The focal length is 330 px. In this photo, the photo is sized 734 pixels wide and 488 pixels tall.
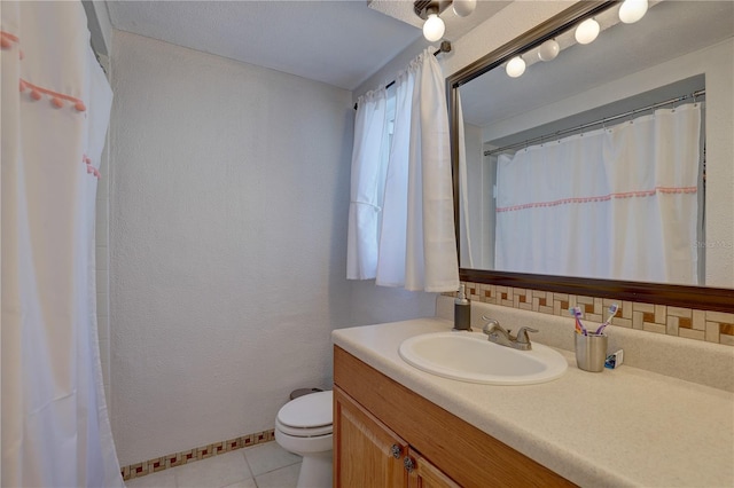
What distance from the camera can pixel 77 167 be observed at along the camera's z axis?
0.88m

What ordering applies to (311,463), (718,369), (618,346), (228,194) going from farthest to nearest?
(228,194) > (311,463) > (618,346) > (718,369)

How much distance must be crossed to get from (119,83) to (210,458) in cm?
205

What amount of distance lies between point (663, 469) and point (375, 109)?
1849 mm

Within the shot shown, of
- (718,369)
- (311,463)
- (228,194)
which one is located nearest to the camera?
(718,369)

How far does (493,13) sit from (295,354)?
2.06 metres

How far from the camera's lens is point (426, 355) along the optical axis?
3.76ft

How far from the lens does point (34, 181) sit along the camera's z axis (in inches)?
31.8

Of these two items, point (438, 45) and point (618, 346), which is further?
point (438, 45)

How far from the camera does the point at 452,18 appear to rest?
1.39 meters

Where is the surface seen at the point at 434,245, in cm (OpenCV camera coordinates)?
(28, 1, 138)

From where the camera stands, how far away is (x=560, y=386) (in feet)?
2.55

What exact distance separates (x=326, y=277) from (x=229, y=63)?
1407 millimetres

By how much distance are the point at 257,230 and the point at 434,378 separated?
4.84ft

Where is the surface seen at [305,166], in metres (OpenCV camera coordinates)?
(-0.40, -0.50, 2.13)

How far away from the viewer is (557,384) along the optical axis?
0.79 meters

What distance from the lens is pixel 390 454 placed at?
3.08 feet

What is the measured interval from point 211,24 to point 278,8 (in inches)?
14.8

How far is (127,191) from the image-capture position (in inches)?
65.8

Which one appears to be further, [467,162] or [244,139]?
[244,139]

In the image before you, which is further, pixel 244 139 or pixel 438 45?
pixel 244 139

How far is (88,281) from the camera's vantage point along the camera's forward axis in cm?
126

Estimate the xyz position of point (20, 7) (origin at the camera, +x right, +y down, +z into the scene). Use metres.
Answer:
(-0.74, -0.51, 0.70)
